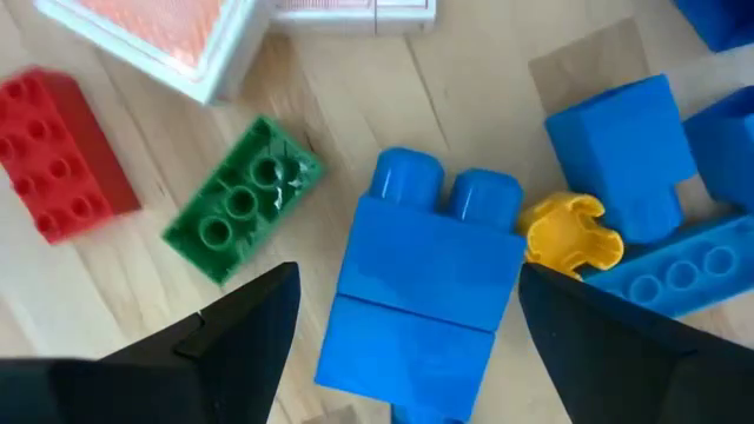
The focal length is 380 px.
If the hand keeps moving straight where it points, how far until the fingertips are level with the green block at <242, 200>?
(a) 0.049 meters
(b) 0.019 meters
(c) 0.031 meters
(a) 0.049 meters

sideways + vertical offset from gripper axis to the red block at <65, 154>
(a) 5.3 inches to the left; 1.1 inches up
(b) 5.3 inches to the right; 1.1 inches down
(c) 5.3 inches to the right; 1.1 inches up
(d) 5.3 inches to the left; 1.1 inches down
(a) 5.3 inches to the left; 1.1 inches up

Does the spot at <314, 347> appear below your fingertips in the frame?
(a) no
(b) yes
(b) yes

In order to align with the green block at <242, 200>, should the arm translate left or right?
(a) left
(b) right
(a) left

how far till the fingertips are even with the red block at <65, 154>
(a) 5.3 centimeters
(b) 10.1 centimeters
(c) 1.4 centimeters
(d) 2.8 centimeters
(a) 5.3 centimeters

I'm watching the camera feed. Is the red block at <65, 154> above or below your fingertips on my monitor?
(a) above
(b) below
(a) above

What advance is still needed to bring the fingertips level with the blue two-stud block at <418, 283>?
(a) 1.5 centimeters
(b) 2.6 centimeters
(b) 2.6 centimeters

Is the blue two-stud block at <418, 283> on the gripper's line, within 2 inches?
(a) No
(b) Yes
(b) Yes

